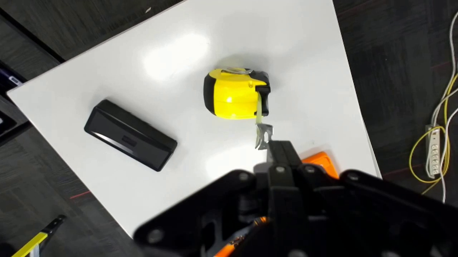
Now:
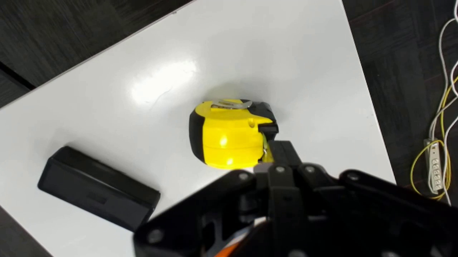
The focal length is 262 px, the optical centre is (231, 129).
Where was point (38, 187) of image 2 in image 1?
[84, 129]
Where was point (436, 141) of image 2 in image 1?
[438, 127]
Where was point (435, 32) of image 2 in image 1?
[447, 19]
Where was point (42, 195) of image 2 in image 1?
[86, 136]
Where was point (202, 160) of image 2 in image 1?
[212, 112]
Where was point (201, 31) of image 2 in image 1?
[216, 12]
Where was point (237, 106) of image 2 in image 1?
[241, 72]
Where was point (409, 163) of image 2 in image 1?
[409, 147]
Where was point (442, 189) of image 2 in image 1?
[439, 174]
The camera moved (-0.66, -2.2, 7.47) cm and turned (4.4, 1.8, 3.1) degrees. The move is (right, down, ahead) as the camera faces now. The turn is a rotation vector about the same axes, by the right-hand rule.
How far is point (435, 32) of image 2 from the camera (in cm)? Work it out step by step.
Same point in image 1: (447, 19)
Lens distortion: small
Corrected for the turn = (447, 19) rotated by (-4.4, -1.8, -3.1) degrees = (422, 34)
Shift in x = 422 - 435 = -13 px
Pixels from centre = 422 - 231 = 191 px
Depth = (focal length * move right - pixels from centre * move ahead) / shift = (262 * (-0.66) - 191 * 7.47) / (-13) = (-172.92 - 1426.77) / (-13) = -1599.69 / (-13) = 123.1 cm
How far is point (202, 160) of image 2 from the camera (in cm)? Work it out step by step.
Same point in image 1: (212, 112)
Lens distortion: small
Corrected for the turn = (212, 112) rotated by (-4.4, -1.8, -3.1) degrees = (203, 133)
Shift in y = 133 - 160 = -27 px
Pixels from centre = 133 - 129 = 4 px
Depth = (focal length * move down - pixels from centre * move ahead) / shift = (262 * (-2.2) - 4 * 7.47) / (-27) = (-576.4 - 29.88) / (-27) = -606.28 / (-27) = 22.5 cm
